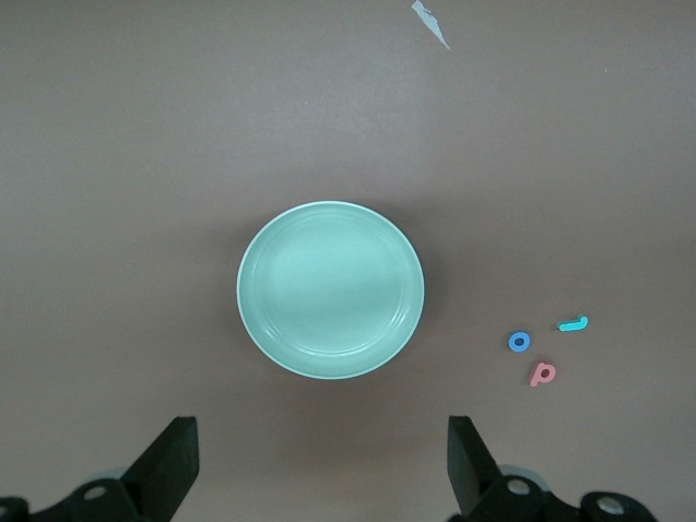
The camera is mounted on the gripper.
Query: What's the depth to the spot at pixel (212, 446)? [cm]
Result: 51.5
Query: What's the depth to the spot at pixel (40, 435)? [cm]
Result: 50.7
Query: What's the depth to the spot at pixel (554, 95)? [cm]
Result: 42.7
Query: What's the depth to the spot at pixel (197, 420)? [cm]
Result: 50.7
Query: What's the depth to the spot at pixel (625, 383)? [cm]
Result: 50.7
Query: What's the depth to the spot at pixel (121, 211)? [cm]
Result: 44.6
